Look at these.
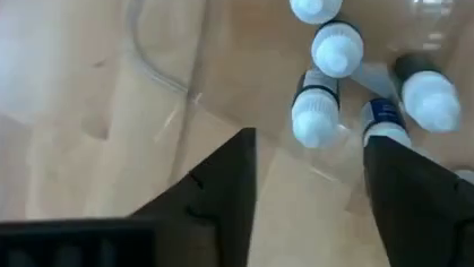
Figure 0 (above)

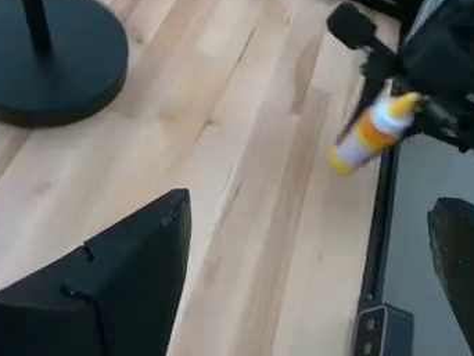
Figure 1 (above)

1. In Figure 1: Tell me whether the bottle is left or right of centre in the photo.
right
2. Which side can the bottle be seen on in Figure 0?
right
